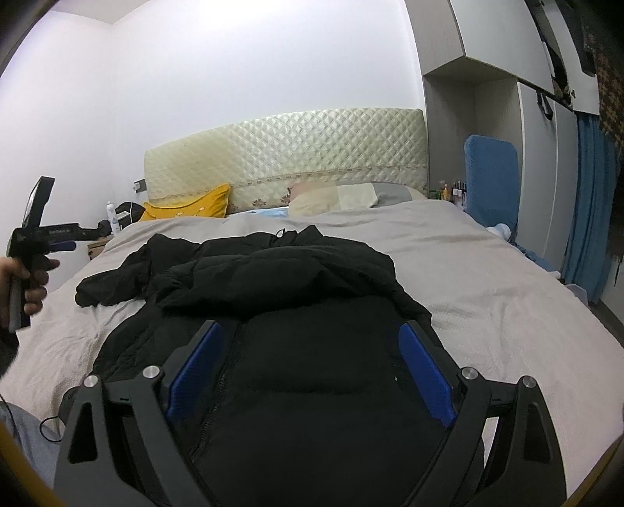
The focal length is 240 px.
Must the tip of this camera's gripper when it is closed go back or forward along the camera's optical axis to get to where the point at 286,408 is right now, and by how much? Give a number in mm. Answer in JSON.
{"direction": "forward", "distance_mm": 83}

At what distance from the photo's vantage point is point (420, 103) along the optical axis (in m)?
1.109

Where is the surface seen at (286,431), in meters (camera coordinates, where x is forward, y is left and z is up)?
(0.187, 0.024, -0.170)

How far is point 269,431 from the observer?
0.186 metres

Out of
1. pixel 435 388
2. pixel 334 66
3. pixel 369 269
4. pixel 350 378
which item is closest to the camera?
pixel 435 388

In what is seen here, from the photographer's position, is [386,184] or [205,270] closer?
[205,270]

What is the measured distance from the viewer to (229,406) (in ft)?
0.705

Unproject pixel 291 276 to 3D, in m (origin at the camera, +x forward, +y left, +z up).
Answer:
(0.361, 0.028, -0.030)

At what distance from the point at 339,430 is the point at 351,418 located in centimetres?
1.9

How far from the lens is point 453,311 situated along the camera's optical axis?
1.179 ft

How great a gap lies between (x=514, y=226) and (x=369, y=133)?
35.68 inches

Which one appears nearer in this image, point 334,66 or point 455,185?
point 334,66

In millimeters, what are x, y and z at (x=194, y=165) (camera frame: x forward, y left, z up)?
(1239, 696, 543)

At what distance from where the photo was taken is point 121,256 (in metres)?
0.820

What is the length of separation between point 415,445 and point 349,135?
4.268ft

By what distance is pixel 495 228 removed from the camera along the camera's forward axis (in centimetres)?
82.8

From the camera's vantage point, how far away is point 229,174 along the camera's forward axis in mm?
1261

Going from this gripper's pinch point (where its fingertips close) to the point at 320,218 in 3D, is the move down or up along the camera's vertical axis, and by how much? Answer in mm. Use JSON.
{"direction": "up", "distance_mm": 181}

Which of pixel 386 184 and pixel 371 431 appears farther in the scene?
pixel 386 184

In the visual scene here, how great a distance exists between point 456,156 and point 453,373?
5.039ft

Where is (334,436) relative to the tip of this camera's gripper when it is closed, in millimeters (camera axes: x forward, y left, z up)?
(49, -21, -134)

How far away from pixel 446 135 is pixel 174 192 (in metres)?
1.711

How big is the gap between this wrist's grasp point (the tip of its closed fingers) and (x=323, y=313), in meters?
0.228

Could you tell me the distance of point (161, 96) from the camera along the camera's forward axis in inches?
43.37

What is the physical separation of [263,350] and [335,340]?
3.79 inches

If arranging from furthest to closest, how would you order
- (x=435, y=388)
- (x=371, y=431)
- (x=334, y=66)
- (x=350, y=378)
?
(x=334, y=66) > (x=350, y=378) > (x=371, y=431) > (x=435, y=388)

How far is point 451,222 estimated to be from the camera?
732 millimetres
